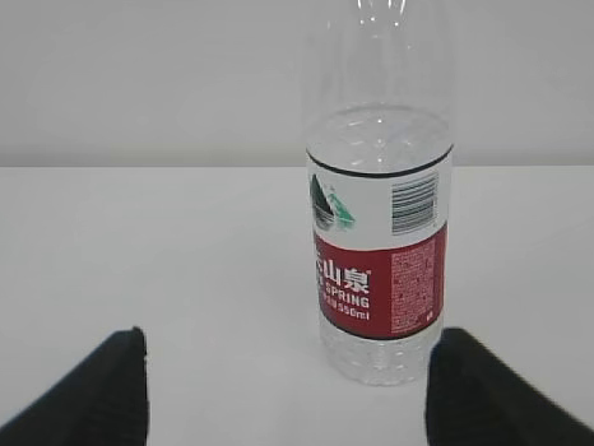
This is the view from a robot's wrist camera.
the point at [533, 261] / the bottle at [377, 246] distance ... 7in.
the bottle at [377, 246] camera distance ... 10in.
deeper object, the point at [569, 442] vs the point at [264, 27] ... The point at [264, 27].
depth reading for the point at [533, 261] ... 15in.
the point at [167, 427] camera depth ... 12in.
